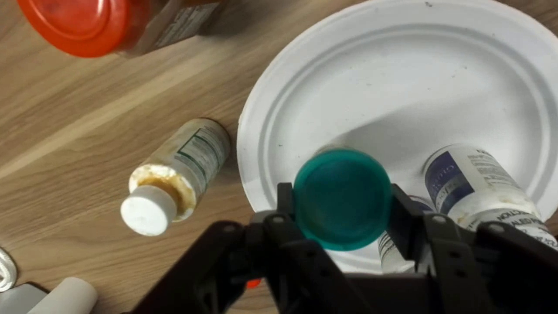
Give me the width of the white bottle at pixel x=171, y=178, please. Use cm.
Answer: 4.0 cm
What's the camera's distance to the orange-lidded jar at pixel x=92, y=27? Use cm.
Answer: 11.3 cm
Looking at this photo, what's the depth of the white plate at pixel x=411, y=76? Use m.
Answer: 0.203 m
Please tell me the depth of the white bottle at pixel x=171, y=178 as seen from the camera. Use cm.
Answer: 17.9 cm
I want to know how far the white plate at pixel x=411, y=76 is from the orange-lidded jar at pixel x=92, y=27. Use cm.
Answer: 17.5 cm
